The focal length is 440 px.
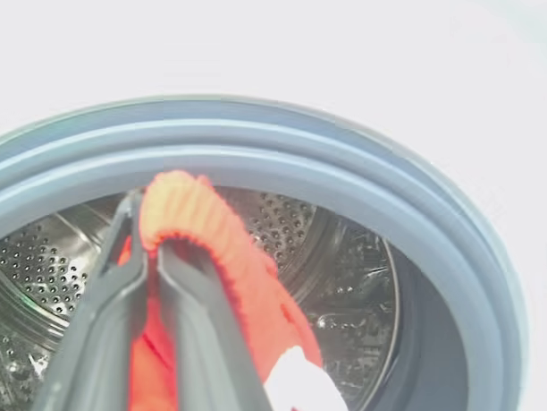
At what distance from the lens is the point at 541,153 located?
198 millimetres

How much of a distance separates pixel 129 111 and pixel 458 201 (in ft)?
0.44

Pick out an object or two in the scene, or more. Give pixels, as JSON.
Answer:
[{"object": "clothes", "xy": [218, 257]}]

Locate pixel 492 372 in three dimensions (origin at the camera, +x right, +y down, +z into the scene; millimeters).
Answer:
(100, 78, 238)

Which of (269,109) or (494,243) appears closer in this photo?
(269,109)

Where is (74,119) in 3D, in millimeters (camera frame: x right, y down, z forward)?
(-71, -31, 147)

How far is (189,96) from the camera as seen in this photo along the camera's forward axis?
0.15m

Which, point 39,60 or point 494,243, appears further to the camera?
point 494,243

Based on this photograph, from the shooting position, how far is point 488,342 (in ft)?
0.75

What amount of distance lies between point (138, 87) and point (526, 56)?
0.14m

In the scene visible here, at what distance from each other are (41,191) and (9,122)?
28 millimetres

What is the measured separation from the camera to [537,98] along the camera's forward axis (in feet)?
0.61

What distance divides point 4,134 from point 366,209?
0.14 metres

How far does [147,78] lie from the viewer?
5.81 inches

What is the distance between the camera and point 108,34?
0.455ft

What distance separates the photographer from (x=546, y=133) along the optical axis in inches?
7.65

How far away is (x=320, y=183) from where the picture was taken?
176 mm
